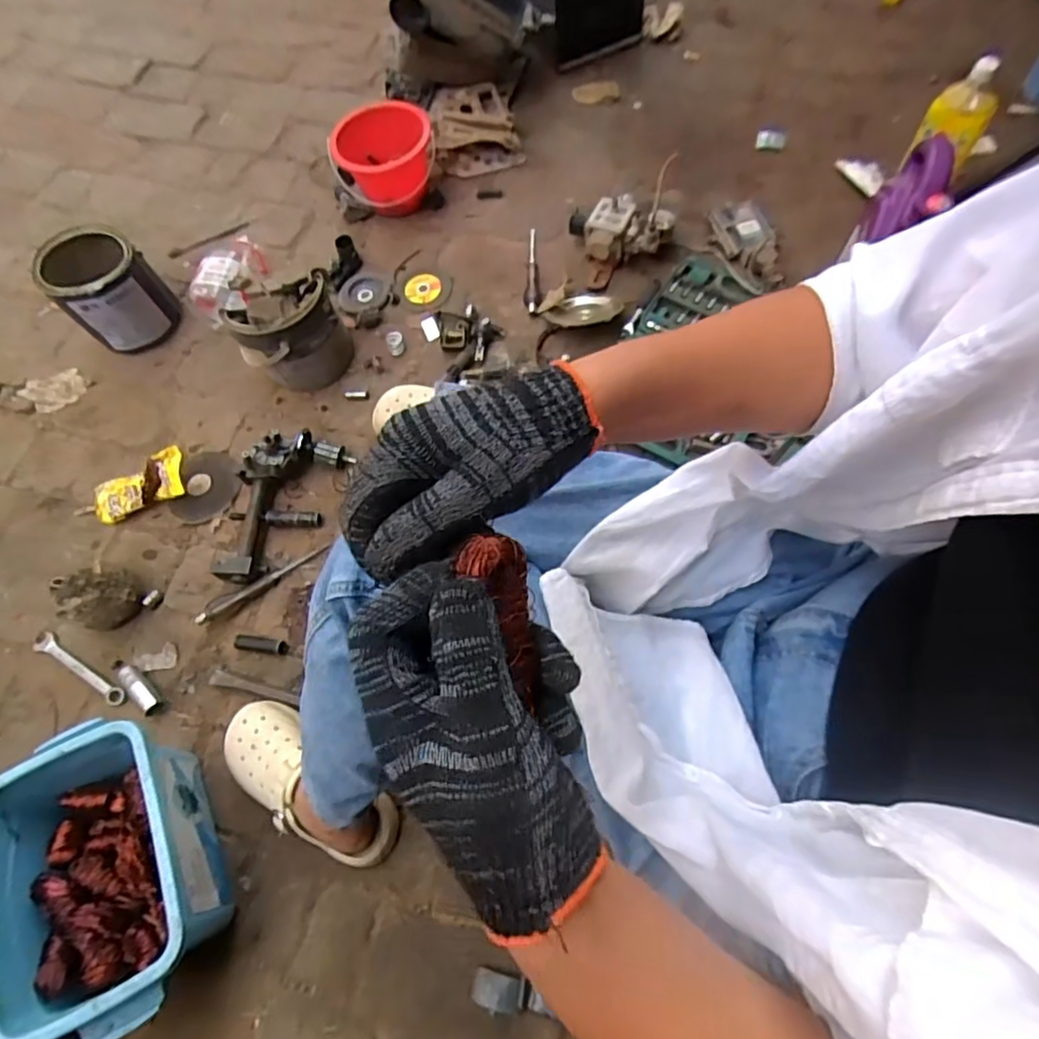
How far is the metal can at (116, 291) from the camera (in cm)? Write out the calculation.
Edges: (51, 237), (168, 340)
Actual size across the line of sight ~ 25.2 cm
Apparent size = sqrt((168 - 51)**2 + (340 - 237)**2) = 156 px
Focal length ~ 610 px
Distance from the camera = focal length * actual size / apparent size = 610 * 25.2 / 156 = 98.5 cm
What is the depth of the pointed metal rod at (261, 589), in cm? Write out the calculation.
Edges: (194, 620), (327, 550)
Actual size across the line of sight ~ 21.6 cm
Apparent size = sqrt((327 - 194)**2 + (620 - 550)**2) = 150 px
Distance from the camera = focal length * actual size / apparent size = 610 * 21.6 / 150 = 87.8 cm
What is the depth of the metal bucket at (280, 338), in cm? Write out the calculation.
Edges: (268, 290), (313, 392)
Actual size across the line of sight ~ 17.8 cm
Apparent size = sqrt((313 - 268)**2 + (392 - 290)**2) = 111 px
Distance from the camera = focal length * actual size / apparent size = 610 * 17.8 / 111 = 97.8 cm
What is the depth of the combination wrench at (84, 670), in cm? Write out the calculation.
Edges: (37, 637), (125, 700)
Actual size across the line of sight ~ 15.3 cm
Apparent size = sqrt((125 - 37)**2 + (700 - 637)**2) = 108 px
Distance from the camera = focal length * actual size / apparent size = 610 * 15.3 / 108 = 86.4 cm
